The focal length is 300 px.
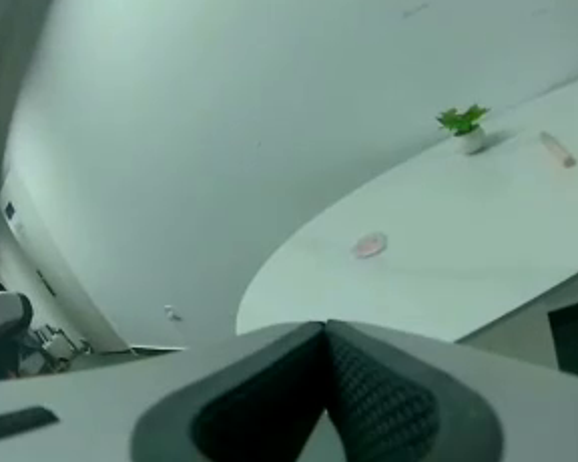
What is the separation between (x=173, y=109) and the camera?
101.6 centimetres

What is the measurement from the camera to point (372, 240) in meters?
0.458

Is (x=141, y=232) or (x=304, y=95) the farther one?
(x=141, y=232)

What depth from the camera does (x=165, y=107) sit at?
1029 millimetres

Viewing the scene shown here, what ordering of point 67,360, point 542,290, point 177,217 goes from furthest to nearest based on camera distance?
point 67,360, point 177,217, point 542,290

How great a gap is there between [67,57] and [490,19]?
1738 mm

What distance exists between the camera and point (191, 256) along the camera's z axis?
1422 mm

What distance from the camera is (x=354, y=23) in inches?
24.27

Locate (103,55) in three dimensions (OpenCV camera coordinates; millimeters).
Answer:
(-807, -698, 1049)

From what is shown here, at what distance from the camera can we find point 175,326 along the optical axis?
1.931 meters

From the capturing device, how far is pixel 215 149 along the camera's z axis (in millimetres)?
1023

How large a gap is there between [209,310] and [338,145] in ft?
3.846

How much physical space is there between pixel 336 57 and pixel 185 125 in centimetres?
60.8

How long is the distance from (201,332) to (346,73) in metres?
1.633

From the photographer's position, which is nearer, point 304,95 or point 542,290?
point 542,290

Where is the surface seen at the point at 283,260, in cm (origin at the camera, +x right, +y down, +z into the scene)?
(-1.0, 5.8, 60.8)

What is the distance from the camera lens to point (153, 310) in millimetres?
1971
